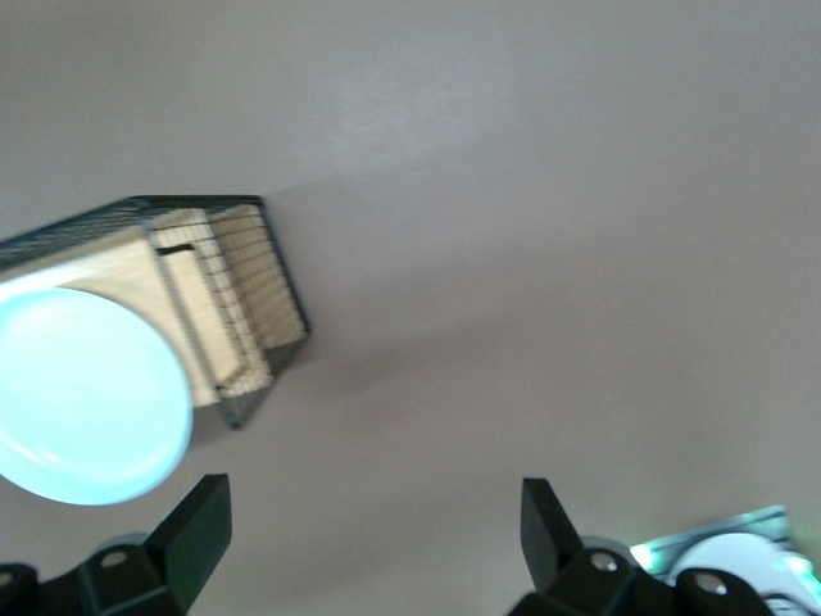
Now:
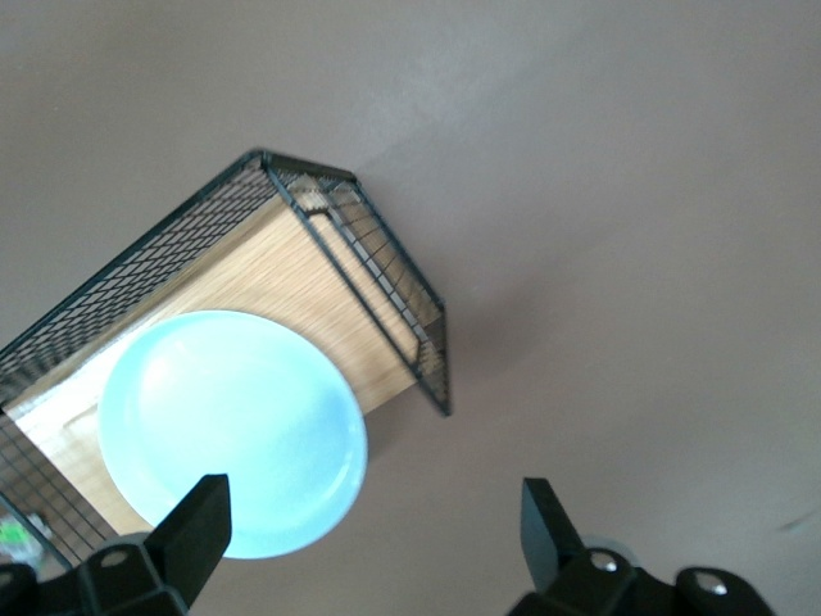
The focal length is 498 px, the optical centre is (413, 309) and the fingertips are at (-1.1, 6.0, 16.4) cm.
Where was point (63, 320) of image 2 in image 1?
out of view
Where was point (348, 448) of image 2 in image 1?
[171, 432]
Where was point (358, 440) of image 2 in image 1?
[181, 428]
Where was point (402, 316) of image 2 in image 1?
[237, 341]
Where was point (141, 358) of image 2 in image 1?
[5, 315]
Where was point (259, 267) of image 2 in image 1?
[137, 267]
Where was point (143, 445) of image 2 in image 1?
out of view
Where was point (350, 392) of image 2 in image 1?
[184, 387]
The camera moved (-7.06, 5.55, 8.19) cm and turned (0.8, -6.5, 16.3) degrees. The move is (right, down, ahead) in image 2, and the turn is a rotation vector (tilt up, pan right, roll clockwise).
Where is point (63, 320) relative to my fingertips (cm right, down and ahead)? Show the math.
In image 1: out of view, so can't triangulate
Depth ≈ 25.6 cm
Right of the camera ≈ -18.2 cm
Down from the camera ≈ 0.5 cm
From the fingertips = (right, down, depth) - fingertips = (-18.2, 0.5, 25.6) - (-1.1, 6.0, 16.4) = (-17.1, -5.5, 9.2) cm
If I closed now, would that point be between the fingertips? no
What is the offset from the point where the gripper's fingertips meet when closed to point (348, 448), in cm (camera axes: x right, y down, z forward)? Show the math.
In image 1: (171, 432)
Lens distortion: small
Without the rotation = (171, 432) rotated by (-0.8, 6.5, -16.3) degrees = (279, 487)
Shift in x = 279 - 348 = -69 px
Pixels from centre = 279 - 413 = -134 px
Depth = (focal length · move right - pixels from centre · move ahead) / shift = (498 · (-7.06) - (-134) · 8.19) / (-69) = (-3515.88 - (-1097.46)) / (-69) = -2418.42 / (-69) = 35.0 cm
Right of the camera = (x - centre x) · depth / focal length = (348 - 413) · 35.0 / 498 = -4.6 cm
Down from the camera = (y - centre y) · depth / focal length = (448 - 309) · 35.0 / 498 = 9.8 cm
From the fingertips = (right, down, depth) - fingertips = (-4.6, 9.8, 35.0) - (-1.1, 6.0, 16.4) = (-3.5, 3.8, 18.6) cm
If I closed now, would that point be between the fingertips? no
